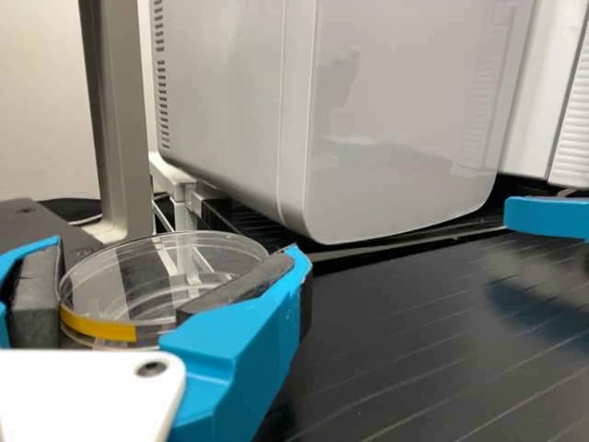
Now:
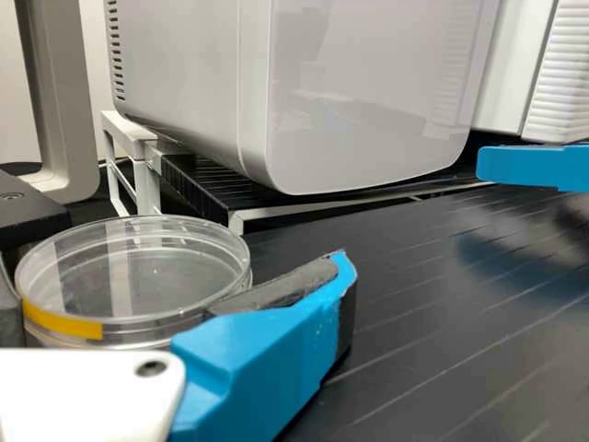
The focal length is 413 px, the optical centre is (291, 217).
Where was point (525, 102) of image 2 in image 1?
[551, 147]
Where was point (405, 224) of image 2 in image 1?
[436, 272]
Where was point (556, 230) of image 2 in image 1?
[585, 280]
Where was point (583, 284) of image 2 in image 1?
out of view
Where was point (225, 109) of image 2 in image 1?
[265, 163]
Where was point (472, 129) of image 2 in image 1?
[499, 173]
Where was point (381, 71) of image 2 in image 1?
[410, 126]
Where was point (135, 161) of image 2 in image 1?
[176, 203]
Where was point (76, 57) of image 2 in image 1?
[136, 122]
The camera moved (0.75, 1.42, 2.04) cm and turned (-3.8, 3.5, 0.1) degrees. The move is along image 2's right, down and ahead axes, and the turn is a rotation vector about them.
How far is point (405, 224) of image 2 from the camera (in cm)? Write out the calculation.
In image 1: (436, 272)
Lens distortion: small
With the camera's turn undone = (436, 272) rotated by (3.8, -3.5, -0.1) degrees = (407, 243)
Shift in y = 243 - 224 = 19 px
Pixels from centre = 243 - 217 = 26 px
Depth = (focal length * move down - pixels from centre * move ahead) / shift = (413 * 1.42 - 26 * 2.04) / 19 = (586.46 - 53.04) / 19 = 533.42 / 19 = 28.1 cm
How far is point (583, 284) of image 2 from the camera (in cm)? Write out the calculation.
In image 1: out of view, so can't triangulate
Estimated depth ≈ 21.1 cm
